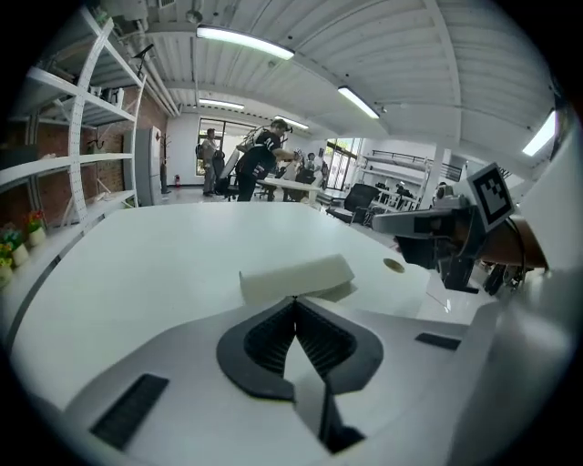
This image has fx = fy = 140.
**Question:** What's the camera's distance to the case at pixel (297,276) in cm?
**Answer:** 17.6 cm

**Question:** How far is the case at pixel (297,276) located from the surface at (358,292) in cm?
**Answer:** 10.7 cm

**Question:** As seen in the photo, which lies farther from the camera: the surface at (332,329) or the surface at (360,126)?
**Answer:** The surface at (360,126)

